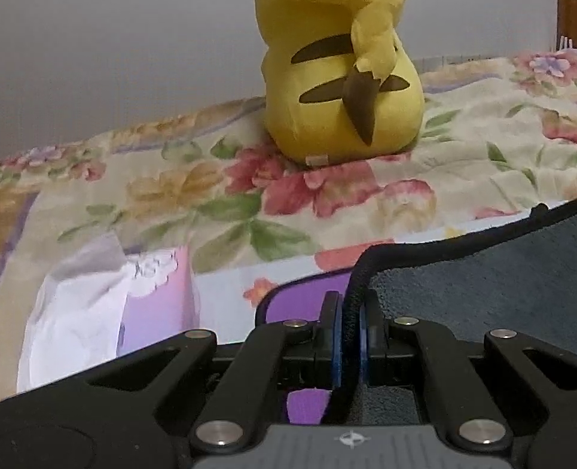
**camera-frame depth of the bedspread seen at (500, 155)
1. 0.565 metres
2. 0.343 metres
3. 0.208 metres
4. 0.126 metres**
1

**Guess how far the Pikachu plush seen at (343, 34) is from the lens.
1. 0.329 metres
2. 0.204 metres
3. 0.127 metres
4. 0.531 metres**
4

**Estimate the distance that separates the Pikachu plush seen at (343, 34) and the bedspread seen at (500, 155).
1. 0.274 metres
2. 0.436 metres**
1

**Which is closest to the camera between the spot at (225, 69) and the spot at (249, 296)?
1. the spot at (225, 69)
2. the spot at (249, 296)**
2

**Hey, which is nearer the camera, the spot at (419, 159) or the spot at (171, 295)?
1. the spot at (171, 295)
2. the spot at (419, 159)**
1

